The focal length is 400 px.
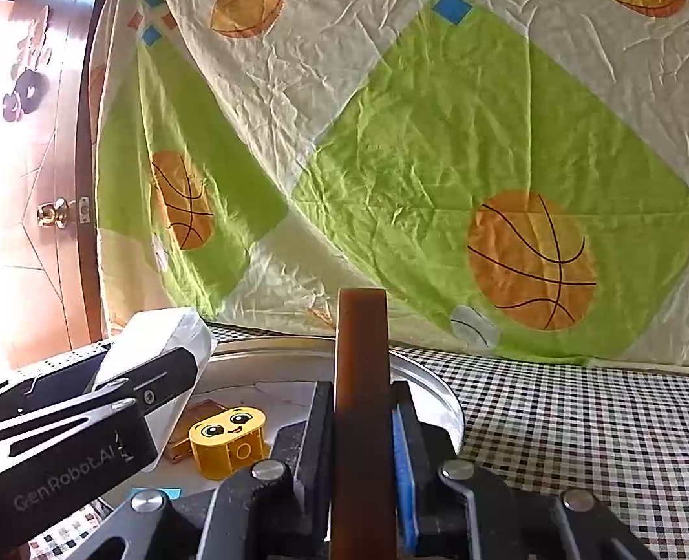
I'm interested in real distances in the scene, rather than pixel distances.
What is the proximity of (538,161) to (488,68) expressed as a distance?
122mm

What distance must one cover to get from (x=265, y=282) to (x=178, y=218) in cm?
18.5

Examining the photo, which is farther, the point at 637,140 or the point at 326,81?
the point at 326,81

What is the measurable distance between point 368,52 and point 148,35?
0.454 m

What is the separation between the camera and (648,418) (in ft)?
0.957

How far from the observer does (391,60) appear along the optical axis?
429 millimetres

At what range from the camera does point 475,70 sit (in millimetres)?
394

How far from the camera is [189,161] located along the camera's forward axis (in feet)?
1.895

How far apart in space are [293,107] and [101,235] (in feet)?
1.478

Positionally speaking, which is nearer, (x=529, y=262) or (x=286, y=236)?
(x=529, y=262)

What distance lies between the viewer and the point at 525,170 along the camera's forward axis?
0.395 metres

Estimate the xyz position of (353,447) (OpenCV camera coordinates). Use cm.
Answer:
(0.2, 4.3, 9.5)

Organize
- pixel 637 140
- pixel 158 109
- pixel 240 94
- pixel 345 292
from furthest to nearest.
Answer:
pixel 158 109, pixel 240 94, pixel 637 140, pixel 345 292

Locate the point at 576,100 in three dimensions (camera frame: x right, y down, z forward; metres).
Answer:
(0.256, -0.202, 0.355)

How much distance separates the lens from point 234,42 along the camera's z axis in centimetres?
50.6

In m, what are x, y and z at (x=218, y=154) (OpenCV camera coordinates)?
(-0.194, -0.191, 0.566)

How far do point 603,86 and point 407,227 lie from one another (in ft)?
0.967

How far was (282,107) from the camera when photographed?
49.6 cm

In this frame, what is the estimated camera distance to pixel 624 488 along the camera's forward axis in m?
0.209

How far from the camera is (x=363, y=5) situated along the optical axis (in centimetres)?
42.8

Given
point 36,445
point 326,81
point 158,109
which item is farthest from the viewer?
point 158,109

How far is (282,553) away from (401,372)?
275 mm

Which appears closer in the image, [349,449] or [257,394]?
[349,449]
